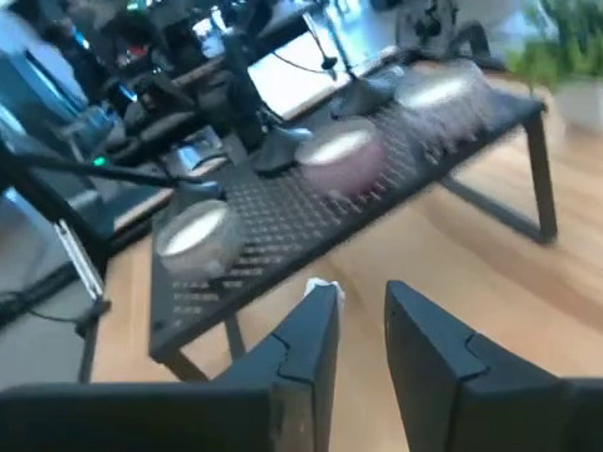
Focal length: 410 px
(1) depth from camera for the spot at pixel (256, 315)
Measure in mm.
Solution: 464mm
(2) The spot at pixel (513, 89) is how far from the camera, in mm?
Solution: 573mm
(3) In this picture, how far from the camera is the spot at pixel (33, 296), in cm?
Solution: 81.0cm
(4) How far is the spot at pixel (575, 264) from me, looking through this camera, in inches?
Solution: 12.7in
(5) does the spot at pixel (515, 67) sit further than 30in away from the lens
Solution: no
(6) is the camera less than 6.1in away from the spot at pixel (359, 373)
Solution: no
